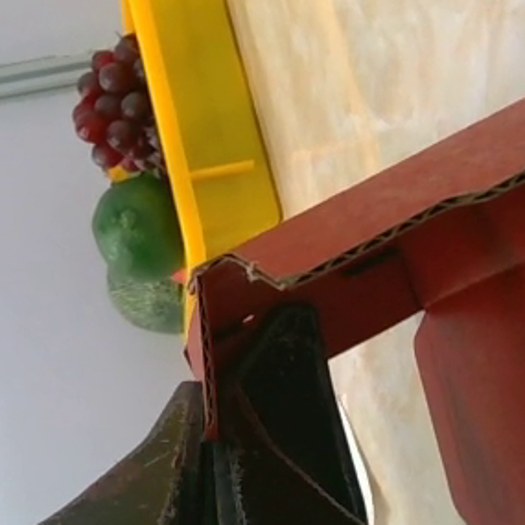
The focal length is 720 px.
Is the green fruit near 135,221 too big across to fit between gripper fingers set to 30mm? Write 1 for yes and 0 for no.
1
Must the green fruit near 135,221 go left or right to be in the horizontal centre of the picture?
Right.
